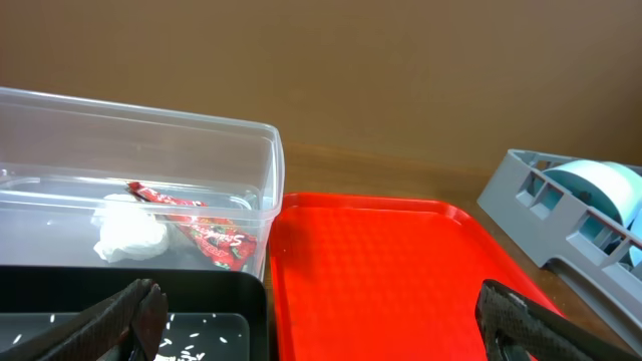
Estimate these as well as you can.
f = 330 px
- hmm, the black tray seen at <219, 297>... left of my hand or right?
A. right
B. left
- B.
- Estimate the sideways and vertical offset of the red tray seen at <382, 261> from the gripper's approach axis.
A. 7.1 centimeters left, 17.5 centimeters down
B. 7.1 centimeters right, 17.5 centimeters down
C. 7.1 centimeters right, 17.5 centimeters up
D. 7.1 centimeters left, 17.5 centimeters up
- B.
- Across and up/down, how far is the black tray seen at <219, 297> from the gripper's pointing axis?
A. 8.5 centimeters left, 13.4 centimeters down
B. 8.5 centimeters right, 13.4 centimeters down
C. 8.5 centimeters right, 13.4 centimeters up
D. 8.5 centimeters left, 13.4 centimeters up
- A.
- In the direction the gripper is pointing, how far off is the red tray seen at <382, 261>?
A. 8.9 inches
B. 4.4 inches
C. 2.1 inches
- A.
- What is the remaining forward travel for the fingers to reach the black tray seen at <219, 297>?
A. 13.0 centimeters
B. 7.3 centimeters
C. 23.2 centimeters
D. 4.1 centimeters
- A.
